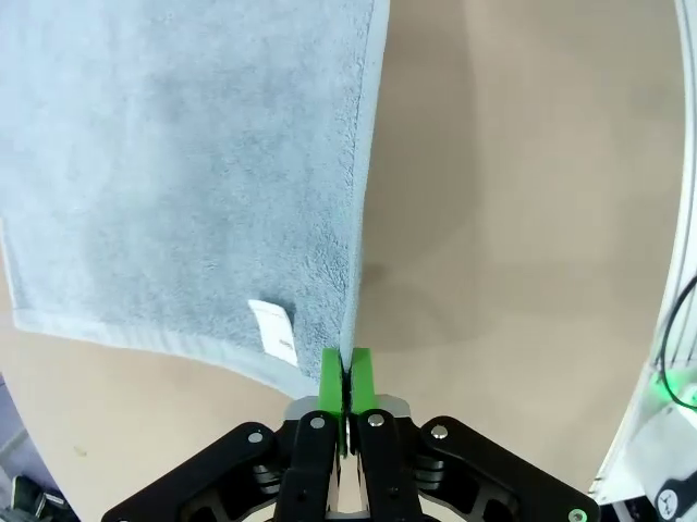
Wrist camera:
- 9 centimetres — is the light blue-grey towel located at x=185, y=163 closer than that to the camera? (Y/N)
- N
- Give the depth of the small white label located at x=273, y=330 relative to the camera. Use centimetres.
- 23.0 centimetres, roughly.
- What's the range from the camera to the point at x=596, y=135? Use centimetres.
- That's 17.3 centimetres.
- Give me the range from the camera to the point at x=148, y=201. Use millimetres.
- That's 216 millimetres.
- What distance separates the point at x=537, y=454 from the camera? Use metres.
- About 0.241 metres.
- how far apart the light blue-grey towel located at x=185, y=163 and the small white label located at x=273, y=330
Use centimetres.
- That's roughly 11.0 centimetres.
